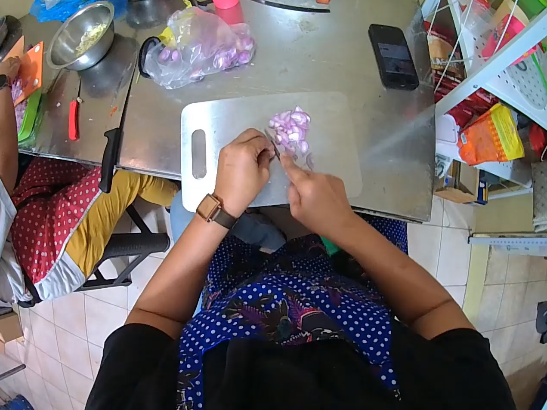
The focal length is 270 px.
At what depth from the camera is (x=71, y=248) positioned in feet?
1.743

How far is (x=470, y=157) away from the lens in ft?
2.064

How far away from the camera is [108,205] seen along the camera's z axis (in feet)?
2.012

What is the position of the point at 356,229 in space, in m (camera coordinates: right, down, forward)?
(0.108, 0.032, 0.333)

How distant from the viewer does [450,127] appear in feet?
2.033

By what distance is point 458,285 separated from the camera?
1.086 metres

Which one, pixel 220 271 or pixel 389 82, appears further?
pixel 220 271

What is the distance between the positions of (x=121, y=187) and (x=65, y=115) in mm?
258

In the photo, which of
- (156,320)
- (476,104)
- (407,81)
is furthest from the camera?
(476,104)

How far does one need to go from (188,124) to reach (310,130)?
20.8cm

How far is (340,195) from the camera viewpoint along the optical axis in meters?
0.347

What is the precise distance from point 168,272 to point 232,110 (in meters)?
0.282

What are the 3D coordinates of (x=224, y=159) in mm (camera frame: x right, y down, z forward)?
(-63, -59, 337)

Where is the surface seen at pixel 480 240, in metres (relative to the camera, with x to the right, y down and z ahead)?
(1.122, 0.194, 1.099)

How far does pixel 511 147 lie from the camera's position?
0.456 meters

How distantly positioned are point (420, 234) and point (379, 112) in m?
0.923

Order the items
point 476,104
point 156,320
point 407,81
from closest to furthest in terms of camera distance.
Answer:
point 156,320
point 407,81
point 476,104

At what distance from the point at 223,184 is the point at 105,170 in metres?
0.245

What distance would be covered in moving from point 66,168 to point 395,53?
969 millimetres

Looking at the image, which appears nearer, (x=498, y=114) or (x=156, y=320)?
(x=156, y=320)

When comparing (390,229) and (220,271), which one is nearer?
(220,271)

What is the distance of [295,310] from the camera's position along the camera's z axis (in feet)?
0.810

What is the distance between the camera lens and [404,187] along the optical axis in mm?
417
